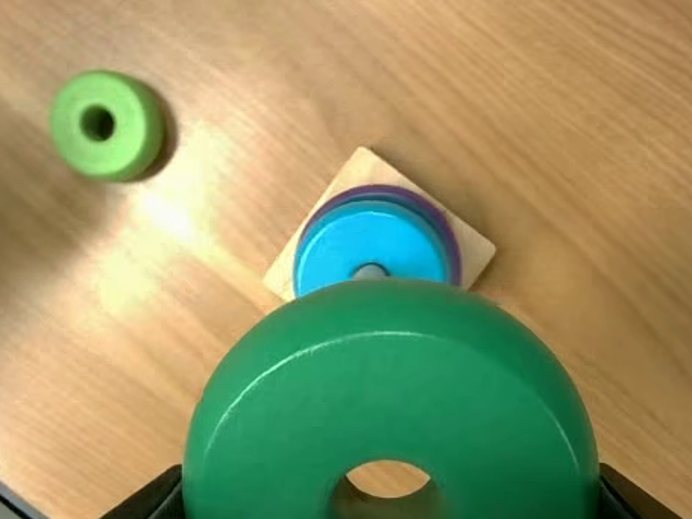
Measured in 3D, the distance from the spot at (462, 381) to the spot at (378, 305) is 1.5 cm.
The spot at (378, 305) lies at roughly 7.8 cm from the camera.
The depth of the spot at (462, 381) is 7.4 cm.
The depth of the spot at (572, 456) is 7.6 cm.
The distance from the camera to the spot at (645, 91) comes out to 28.5 cm.
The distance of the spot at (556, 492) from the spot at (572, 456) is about 0.6 cm.
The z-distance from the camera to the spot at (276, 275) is 29.5 cm.
